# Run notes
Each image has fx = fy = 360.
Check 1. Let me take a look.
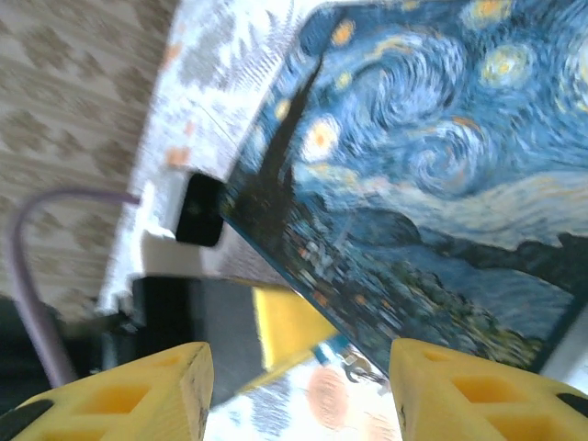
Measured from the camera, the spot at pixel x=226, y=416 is 30 centimeters away.
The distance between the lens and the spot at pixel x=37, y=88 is 58 centimeters.
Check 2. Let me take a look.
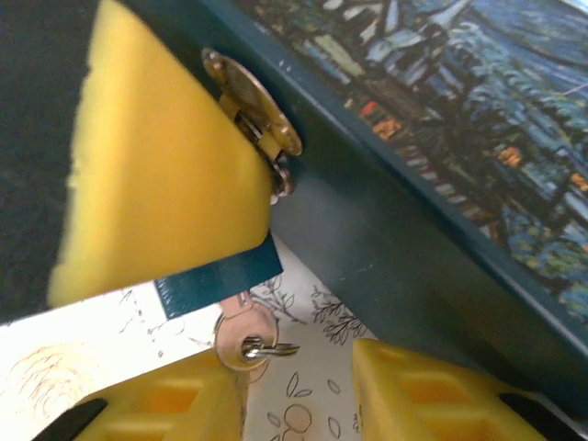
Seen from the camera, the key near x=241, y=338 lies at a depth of 8 centimeters.
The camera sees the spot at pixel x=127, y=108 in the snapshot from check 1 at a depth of 67 centimeters.
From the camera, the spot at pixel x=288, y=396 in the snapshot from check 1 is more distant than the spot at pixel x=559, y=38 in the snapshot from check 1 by 15 centimeters.
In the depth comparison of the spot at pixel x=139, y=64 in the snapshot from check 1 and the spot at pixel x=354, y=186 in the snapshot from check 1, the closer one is the spot at pixel x=354, y=186 in the snapshot from check 1.
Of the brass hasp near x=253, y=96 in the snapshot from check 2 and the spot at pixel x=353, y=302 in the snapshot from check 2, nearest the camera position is the brass hasp near x=253, y=96 in the snapshot from check 2.
